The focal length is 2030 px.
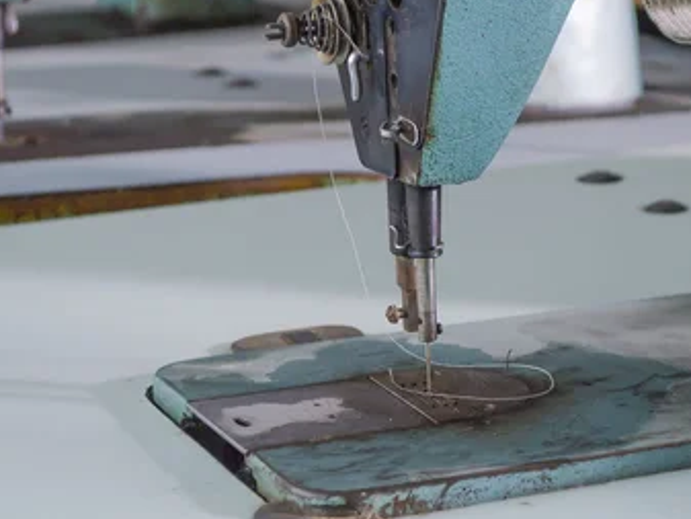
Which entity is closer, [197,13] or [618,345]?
[618,345]

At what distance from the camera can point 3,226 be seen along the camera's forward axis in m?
2.14

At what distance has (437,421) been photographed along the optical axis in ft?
4.41

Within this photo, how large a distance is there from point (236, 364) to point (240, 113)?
1.32 metres

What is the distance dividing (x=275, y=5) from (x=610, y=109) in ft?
4.51

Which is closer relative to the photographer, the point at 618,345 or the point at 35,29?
the point at 618,345

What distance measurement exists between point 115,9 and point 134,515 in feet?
9.19

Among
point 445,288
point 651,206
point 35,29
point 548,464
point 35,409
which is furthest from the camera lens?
point 35,29

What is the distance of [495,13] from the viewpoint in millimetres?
1271

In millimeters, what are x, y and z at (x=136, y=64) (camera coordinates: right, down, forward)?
(-344, -321, 3363)

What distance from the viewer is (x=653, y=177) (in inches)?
91.5

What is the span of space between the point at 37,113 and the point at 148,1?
3.42ft

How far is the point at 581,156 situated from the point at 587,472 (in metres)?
1.23

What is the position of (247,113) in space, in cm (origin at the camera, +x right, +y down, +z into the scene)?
(-13, -20, 278)

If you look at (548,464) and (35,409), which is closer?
(548,464)

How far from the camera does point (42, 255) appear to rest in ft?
6.55

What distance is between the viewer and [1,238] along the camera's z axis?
2.07 m

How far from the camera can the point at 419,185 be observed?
1.30 m

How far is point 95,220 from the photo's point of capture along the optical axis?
85.4 inches

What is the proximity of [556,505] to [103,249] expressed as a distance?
872 millimetres

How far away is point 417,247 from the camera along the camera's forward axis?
1.31 meters

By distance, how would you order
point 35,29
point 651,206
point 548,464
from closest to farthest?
point 548,464 → point 651,206 → point 35,29

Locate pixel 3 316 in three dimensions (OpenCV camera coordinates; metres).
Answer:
(-0.29, 0.05, 1.76)
